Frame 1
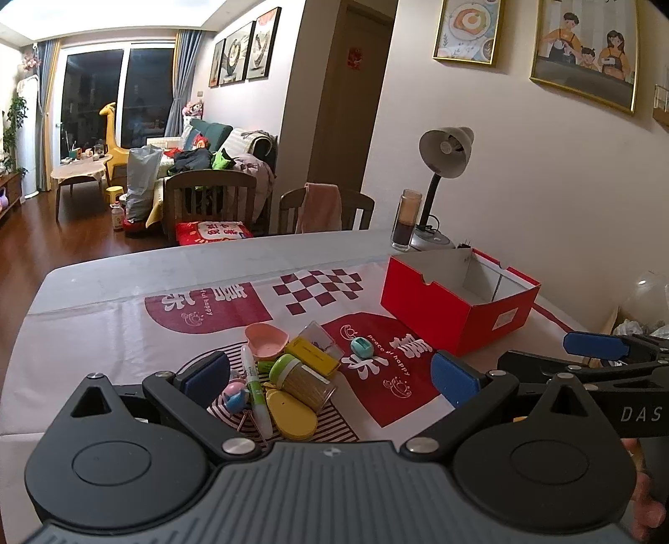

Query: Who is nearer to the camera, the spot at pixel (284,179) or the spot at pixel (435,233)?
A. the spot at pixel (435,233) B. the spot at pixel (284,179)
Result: A
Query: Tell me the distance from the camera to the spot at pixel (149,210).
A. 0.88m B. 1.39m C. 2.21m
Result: C
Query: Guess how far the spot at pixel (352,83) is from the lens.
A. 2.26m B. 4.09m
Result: A
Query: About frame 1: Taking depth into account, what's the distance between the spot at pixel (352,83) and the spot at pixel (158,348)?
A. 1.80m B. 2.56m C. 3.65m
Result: B
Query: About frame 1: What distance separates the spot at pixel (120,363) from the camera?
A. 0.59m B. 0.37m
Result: B
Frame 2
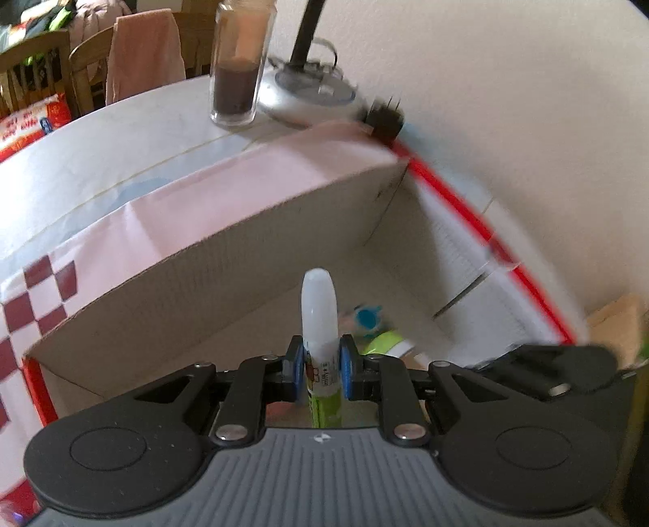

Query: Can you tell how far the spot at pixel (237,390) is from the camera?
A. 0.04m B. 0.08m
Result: B
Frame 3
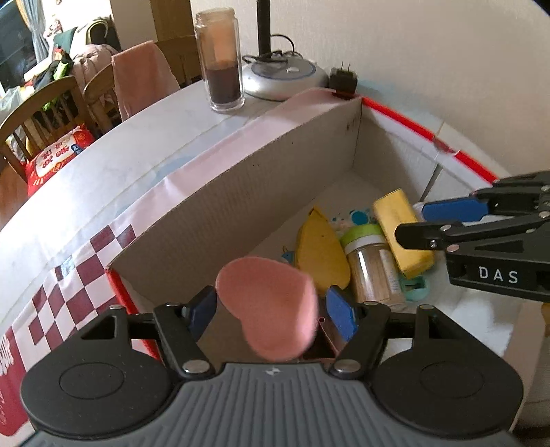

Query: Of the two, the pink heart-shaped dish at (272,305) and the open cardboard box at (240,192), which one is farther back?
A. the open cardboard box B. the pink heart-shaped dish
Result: A
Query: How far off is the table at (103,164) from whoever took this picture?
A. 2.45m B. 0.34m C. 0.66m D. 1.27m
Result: B
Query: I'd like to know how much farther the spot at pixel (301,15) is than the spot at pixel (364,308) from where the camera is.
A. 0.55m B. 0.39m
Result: B
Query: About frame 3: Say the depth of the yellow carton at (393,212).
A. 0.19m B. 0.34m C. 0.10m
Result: A
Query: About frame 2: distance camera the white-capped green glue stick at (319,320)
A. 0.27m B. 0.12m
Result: B
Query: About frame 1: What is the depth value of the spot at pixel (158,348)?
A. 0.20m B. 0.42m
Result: B
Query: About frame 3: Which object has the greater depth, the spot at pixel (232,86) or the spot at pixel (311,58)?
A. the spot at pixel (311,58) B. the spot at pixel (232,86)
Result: A
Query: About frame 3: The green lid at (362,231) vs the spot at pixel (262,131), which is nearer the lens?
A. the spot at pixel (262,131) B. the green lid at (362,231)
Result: B
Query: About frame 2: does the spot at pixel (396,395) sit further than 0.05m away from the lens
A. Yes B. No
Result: A
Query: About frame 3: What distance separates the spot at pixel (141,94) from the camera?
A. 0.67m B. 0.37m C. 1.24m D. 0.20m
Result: A
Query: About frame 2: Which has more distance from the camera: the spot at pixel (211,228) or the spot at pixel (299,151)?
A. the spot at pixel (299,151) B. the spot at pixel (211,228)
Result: A
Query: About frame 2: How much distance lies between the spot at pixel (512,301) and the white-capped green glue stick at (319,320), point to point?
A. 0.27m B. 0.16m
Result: B
